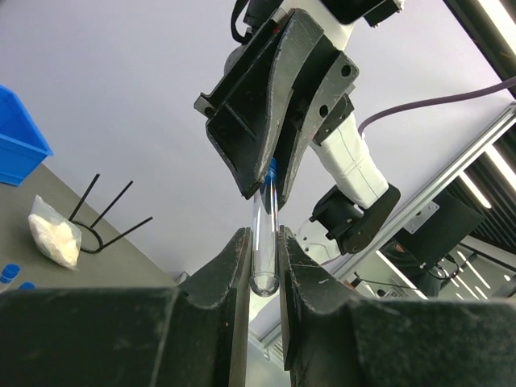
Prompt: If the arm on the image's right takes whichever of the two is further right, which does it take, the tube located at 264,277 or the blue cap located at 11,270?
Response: the tube

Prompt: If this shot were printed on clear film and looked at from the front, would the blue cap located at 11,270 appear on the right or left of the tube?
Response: left

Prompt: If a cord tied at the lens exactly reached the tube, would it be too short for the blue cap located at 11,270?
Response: yes

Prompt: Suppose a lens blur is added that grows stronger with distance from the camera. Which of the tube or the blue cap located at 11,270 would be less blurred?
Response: the tube

